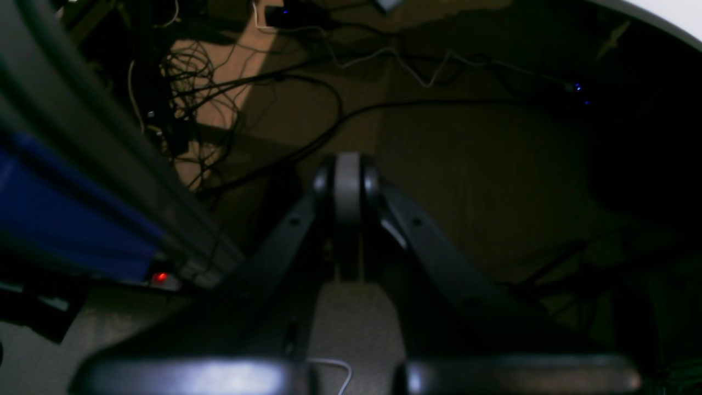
Which is the closer of the two, point [422, 66] or point [253, 159]?
point [253, 159]
Could you estimate how far point [429, 232] is from the camera in centimeters?
7.5
how far away is point [288, 58] from the camera in this shot
[centimeters]
103.8
